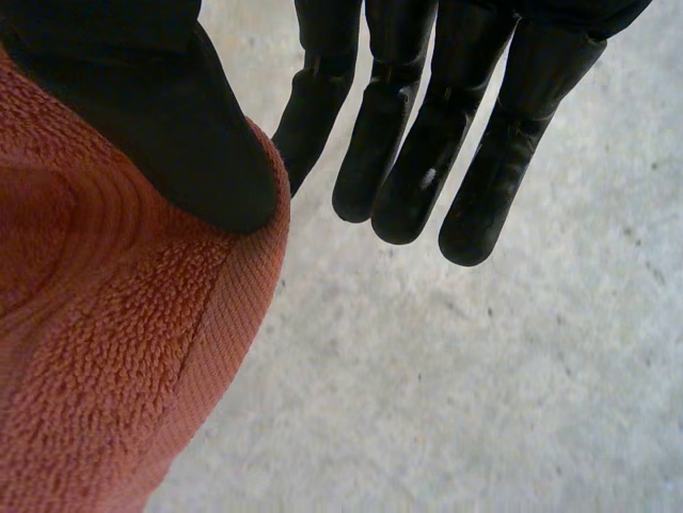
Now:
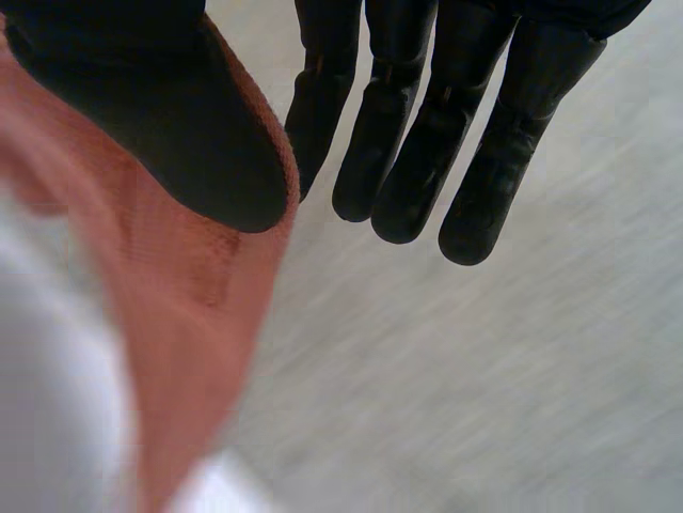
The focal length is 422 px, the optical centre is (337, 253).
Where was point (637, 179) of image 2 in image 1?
[487, 285]
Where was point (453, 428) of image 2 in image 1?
[330, 494]
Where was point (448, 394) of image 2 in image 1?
[328, 466]
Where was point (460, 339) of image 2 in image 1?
[340, 418]
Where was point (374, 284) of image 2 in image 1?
[270, 368]
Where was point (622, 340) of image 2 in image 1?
[466, 421]
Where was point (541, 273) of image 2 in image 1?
[409, 362]
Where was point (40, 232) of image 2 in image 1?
out of view
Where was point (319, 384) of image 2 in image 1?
[219, 457]
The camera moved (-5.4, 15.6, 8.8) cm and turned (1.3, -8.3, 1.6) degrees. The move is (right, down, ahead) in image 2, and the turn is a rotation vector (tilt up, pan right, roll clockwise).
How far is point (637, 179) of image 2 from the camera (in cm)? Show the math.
Match in image 1: (487, 285)
Lens distortion: small
With the camera's turn undone = (487, 285) rotated by (-1.3, 8.3, -1.6) degrees = (562, 292)
Parallax in y = 292 - 179 = 113 px
Pixels from centre = 292 - 253 = 39 px
Depth = (focal length · move down - pixels from centre · move ahead) / parallax = (422 · 15.6 - 39 · 8.8) / 113 = (6583.2 - 343.2) / 113 = 6240 / 113 = 55.2 cm
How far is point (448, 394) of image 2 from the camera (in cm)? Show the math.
Match in image 1: (328, 466)
Lens distortion: small
With the camera's turn undone = (328, 466) rotated by (-1.3, 8.3, -1.6) degrees = (396, 479)
Parallax in y = 479 - 394 = 85 px
Pixels from centre = 479 - 253 = 226 px
Depth = (focal length · move down - pixels from centre · move ahead) / parallax = (422 · 15.6 - 226 · 8.8) / 85 = (6583.2 - 1988.8) / 85 = 4594.4 / 85 = 54.1 cm
